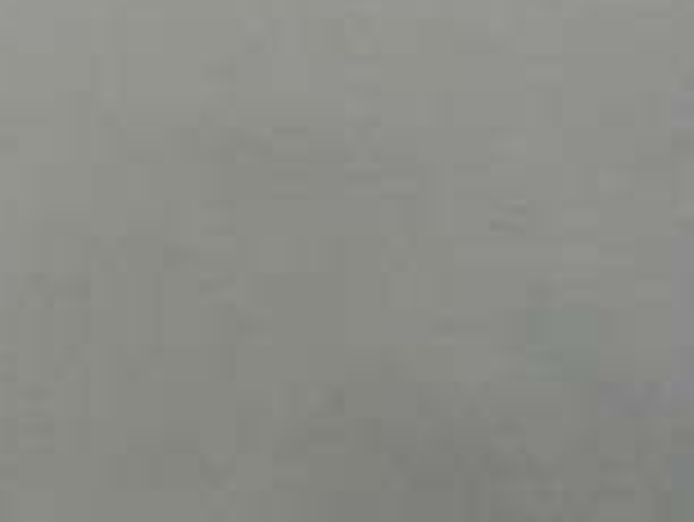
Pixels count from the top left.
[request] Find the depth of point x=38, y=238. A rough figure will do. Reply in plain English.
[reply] 7 in or so.
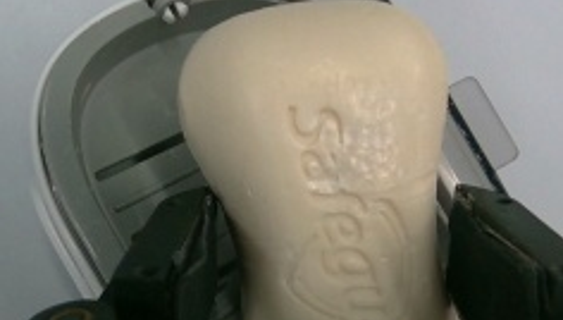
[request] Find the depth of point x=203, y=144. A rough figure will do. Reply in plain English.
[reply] 3 in or so.
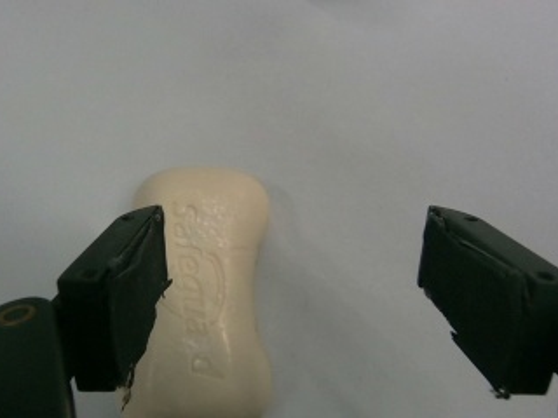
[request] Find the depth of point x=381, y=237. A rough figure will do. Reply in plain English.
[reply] 7 in or so.
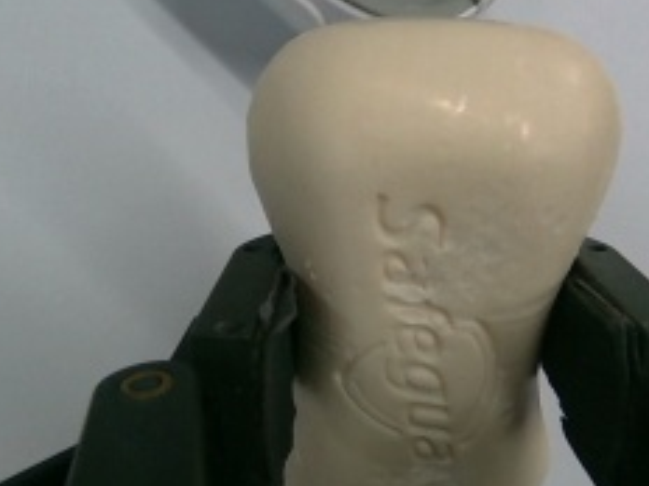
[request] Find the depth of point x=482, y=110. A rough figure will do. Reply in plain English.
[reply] 3 in or so.
